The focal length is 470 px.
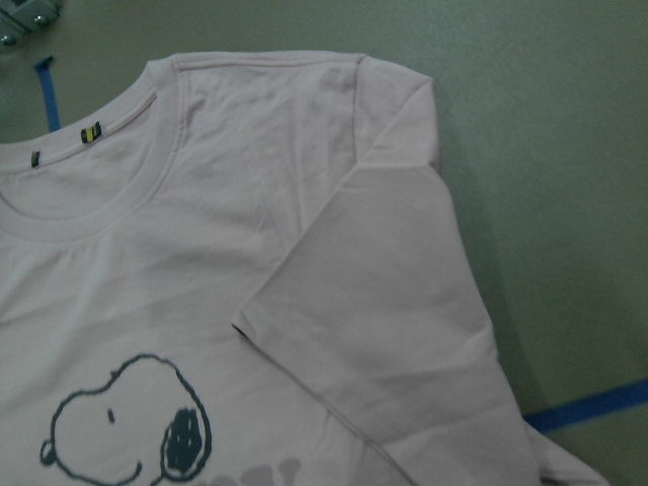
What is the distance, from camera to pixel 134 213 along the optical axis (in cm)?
34.4

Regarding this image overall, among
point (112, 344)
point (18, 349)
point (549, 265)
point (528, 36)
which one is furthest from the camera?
point (18, 349)

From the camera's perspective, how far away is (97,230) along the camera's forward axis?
0.352m

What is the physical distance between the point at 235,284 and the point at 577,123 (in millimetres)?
224

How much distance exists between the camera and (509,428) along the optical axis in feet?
0.765

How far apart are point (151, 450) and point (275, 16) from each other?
30.8 centimetres

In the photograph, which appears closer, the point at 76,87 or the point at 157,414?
the point at 157,414

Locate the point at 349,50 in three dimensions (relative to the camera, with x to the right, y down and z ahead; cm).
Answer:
(1.6, -12.6, 30.9)

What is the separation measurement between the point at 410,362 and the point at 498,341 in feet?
0.158

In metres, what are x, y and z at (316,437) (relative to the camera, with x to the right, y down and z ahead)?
(-0.005, 0.114, 0.271)

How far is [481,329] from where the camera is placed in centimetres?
24.7

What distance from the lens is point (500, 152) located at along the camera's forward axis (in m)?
0.267

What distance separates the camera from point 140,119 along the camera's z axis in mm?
358

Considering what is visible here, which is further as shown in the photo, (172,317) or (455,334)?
(172,317)

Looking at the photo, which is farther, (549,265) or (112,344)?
(112,344)

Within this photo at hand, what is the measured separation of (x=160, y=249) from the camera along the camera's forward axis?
1.086 ft

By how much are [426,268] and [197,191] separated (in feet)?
0.552

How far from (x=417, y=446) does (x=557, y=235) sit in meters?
0.135

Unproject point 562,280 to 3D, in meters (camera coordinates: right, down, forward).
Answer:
(0.125, 0.021, 0.246)

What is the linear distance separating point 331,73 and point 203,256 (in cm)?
15.0

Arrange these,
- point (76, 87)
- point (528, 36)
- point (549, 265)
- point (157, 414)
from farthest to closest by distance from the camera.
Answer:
1. point (76, 87)
2. point (157, 414)
3. point (528, 36)
4. point (549, 265)

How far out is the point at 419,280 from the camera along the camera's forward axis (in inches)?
10.32

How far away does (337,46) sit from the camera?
31.3 cm
